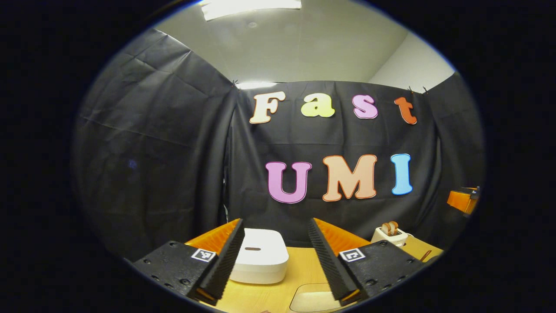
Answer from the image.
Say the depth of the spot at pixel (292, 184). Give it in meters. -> 0.81 meters
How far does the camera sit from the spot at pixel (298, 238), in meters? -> 0.74 meters
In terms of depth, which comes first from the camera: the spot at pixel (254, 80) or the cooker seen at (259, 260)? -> The cooker seen at (259, 260)
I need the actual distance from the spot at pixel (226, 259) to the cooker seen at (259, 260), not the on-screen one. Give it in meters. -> 0.38 meters
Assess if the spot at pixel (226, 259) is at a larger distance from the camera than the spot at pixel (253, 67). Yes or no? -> No
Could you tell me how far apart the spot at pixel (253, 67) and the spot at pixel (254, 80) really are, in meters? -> 0.24 meters
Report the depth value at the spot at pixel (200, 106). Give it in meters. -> 0.69 meters
